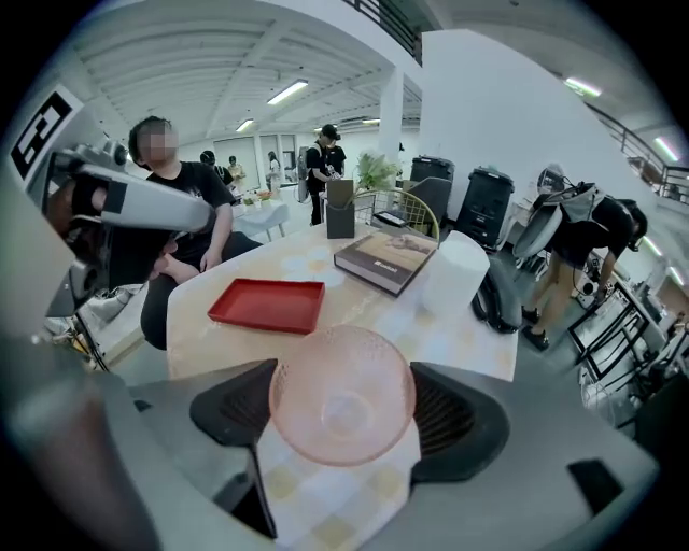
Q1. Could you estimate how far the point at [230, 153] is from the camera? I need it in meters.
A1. 3.28

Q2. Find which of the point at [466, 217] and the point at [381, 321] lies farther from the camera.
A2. point at [466, 217]

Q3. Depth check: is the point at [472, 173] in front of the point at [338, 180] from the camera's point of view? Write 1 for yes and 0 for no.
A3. 0

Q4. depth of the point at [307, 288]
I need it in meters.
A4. 0.30

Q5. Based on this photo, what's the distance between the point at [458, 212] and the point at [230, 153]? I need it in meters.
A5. 5.66

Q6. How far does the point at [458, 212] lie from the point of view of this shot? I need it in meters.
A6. 2.23

